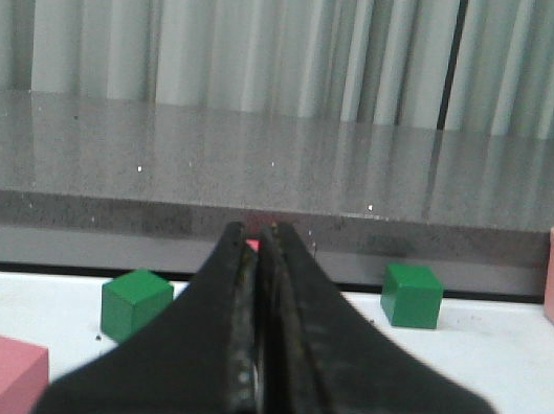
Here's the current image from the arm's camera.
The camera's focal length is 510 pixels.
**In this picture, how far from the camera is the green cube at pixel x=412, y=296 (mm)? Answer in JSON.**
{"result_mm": 536}

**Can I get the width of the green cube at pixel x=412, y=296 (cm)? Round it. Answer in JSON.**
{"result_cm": 6}

